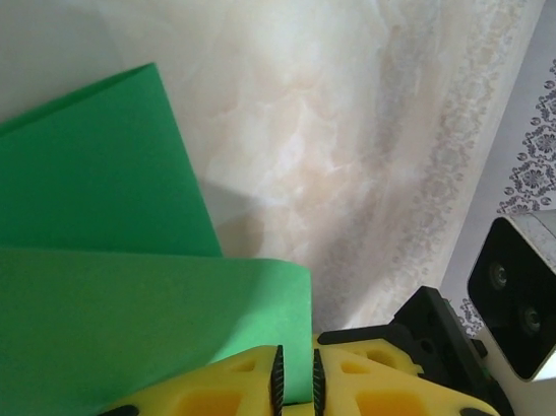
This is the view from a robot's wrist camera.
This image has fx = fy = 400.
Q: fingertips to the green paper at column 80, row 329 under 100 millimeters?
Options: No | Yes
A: Yes
